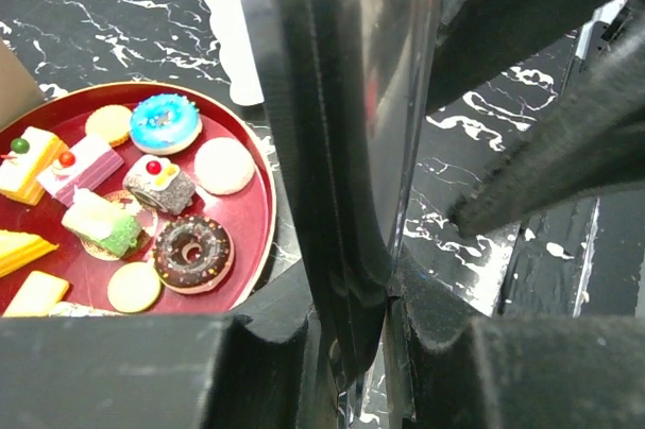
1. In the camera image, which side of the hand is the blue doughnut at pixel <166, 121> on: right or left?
left
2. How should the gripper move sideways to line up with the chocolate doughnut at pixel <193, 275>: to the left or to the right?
left
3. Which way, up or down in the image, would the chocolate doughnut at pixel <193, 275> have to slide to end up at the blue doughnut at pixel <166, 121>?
up
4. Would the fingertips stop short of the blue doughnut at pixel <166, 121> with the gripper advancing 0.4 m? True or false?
False
